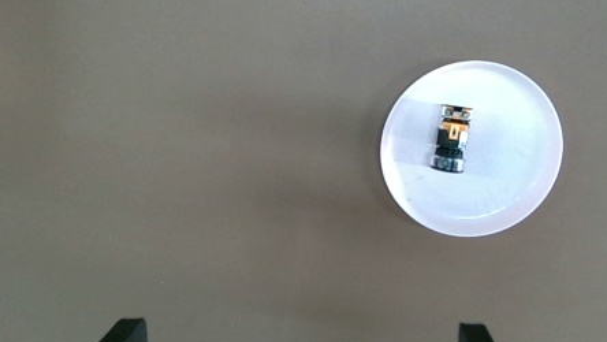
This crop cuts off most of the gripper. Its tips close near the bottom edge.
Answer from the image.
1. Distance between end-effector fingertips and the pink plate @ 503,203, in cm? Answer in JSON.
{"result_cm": 44.2}
